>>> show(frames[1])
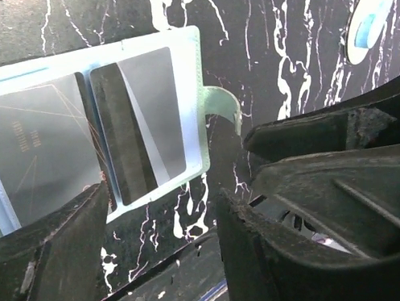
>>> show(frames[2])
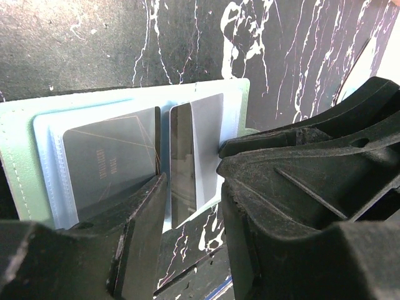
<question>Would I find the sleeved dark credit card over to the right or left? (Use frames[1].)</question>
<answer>Left</answer>
